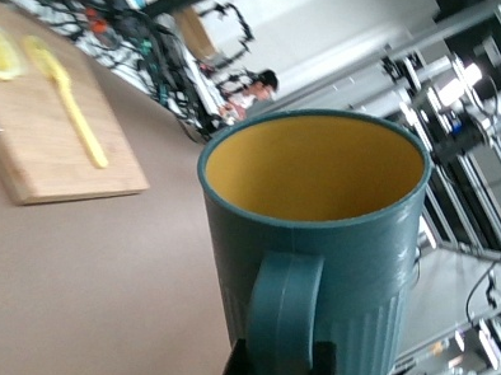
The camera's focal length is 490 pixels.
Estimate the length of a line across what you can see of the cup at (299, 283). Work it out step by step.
Physical span ≈ 6.9 cm
Edges: (223, 297), (414, 262)
Span in pixels = √((414 − 223)² + (297 − 262)²) = 194 px
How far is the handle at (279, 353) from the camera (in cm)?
13.7
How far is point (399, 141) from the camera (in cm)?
19.4
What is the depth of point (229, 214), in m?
0.152
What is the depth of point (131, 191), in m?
0.694
